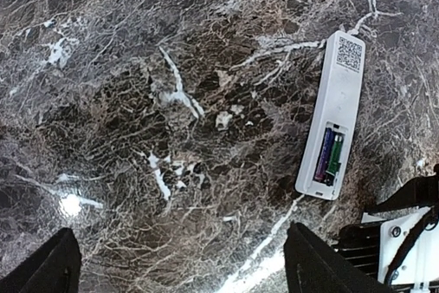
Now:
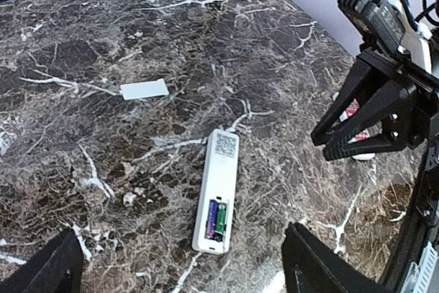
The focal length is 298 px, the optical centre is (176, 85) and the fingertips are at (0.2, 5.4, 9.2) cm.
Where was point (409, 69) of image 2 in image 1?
out of view
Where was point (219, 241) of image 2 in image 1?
[329, 185]
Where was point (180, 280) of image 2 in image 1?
[274, 227]
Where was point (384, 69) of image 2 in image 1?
out of view
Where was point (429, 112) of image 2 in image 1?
out of view
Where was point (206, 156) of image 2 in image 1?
[324, 66]
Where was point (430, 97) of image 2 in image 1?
out of view
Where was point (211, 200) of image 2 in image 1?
[327, 129]
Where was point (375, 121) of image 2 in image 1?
out of view
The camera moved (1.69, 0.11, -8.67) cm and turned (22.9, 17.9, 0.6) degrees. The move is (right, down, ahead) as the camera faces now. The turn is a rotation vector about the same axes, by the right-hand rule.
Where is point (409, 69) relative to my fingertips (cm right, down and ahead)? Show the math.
Match in image 1: out of view, so can't triangulate
Depth: about 18.5 cm
Right of the camera: about 18.5 cm
Down from the camera: about -1.3 cm
Offset = (right, down, depth) - fingertips = (18.5, -1.3, 18.5) - (0.2, 5.4, 9.2) = (18.3, -6.7, 9.3) cm
Between the fingers? no
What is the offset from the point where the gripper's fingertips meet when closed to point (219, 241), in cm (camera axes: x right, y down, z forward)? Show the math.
Match in image 1: (329, 185)
Lens distortion: too large to triangulate
Depth: about 27.9 cm
Right of the camera: about 4.5 cm
Down from the camera: about 16.1 cm
Offset = (right, down, depth) - fingertips = (4.5, 16.1, 27.9) - (0.2, 5.4, 9.2) = (4.3, 10.7, 18.7) cm
Between the fingers? no
